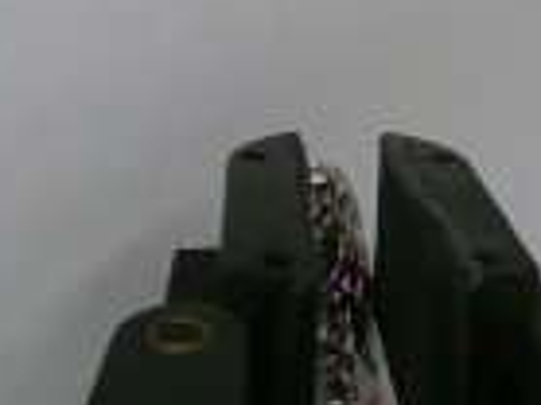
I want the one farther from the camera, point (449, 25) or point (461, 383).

point (449, 25)

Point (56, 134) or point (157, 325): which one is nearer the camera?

point (157, 325)

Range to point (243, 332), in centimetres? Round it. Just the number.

7

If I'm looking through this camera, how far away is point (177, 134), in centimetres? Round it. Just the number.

14

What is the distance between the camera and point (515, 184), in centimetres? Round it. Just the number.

14

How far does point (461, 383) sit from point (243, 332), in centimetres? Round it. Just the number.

2

